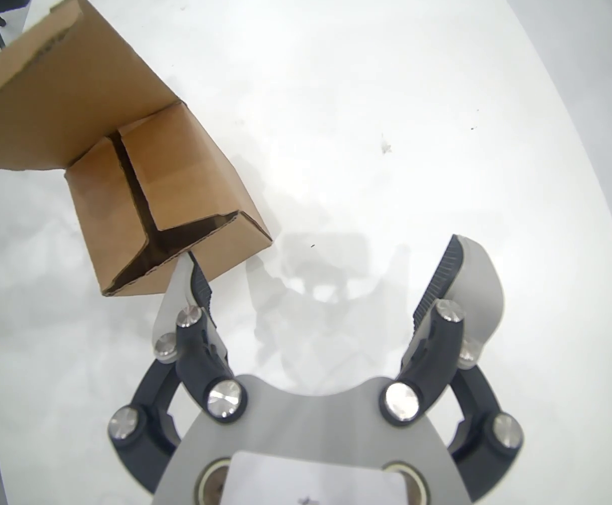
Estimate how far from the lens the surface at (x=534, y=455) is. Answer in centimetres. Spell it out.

seventeen centimetres

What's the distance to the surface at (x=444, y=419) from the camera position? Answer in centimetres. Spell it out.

seventeen centimetres

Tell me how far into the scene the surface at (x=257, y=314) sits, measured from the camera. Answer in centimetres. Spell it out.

nineteen centimetres

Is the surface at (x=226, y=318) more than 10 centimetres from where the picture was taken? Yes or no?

yes

